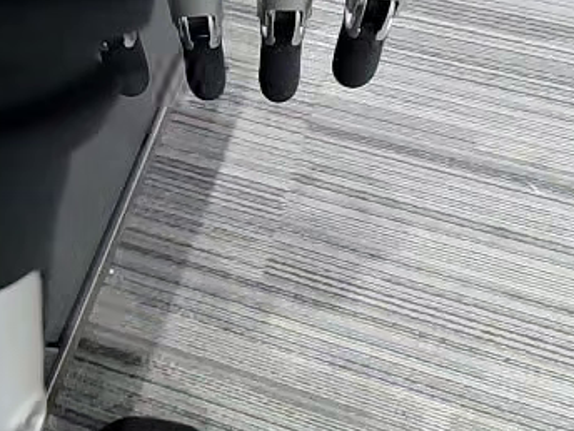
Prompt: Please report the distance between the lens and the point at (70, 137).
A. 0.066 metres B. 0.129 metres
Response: A.

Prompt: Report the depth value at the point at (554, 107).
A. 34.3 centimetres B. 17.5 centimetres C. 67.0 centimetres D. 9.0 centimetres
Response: C.

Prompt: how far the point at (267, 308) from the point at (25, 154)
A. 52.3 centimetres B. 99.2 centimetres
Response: A.

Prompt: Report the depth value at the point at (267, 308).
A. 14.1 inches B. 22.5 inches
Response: B.

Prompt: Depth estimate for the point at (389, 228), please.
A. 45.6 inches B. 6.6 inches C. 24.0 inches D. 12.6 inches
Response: C.

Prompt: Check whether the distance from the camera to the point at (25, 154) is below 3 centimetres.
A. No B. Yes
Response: A.

